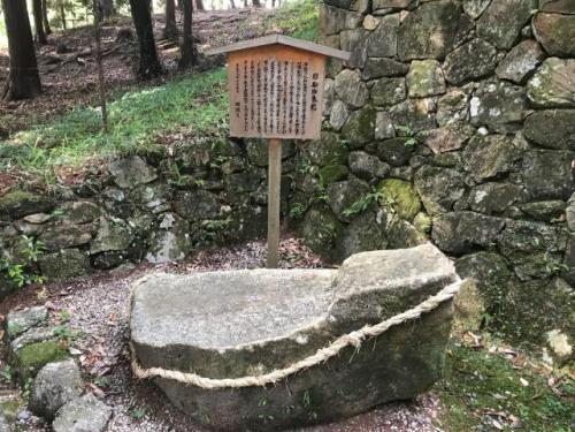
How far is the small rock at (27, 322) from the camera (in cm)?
377.9
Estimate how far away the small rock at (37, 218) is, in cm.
435.9
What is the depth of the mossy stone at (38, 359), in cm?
331.2
